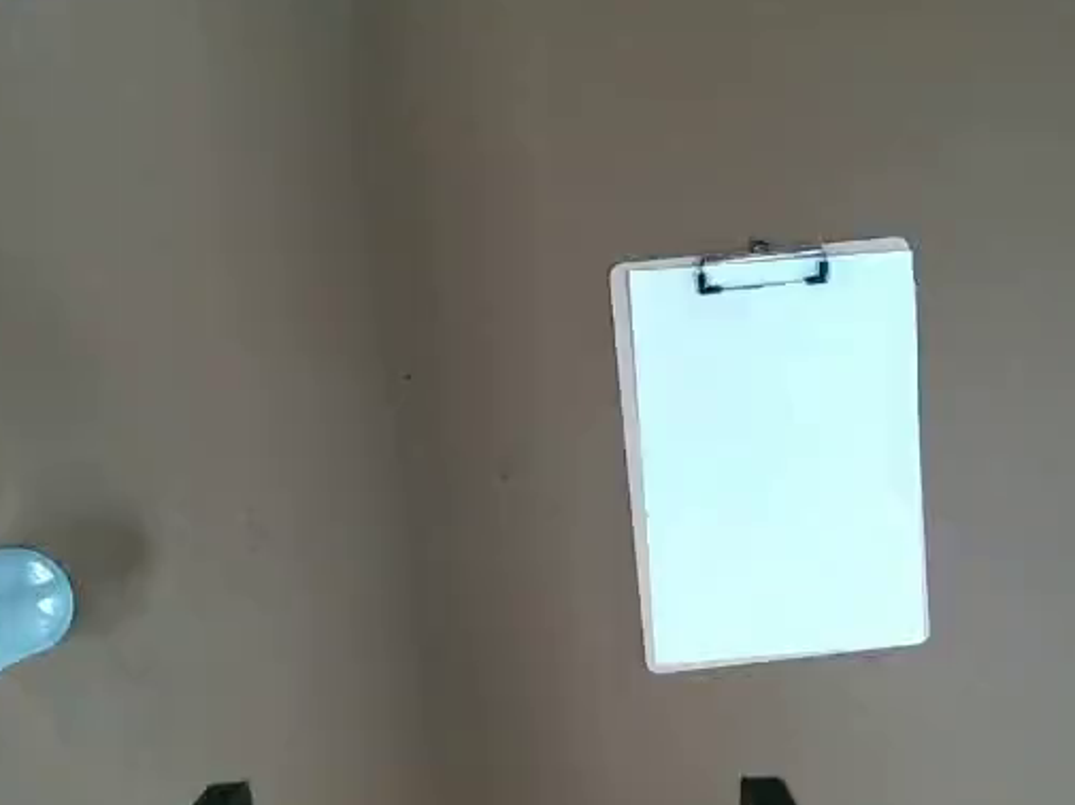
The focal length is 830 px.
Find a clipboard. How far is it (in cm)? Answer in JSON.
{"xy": [767, 358], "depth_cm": 60.3}
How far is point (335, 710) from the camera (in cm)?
63.0
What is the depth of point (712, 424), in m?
0.61
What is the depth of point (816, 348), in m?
0.60
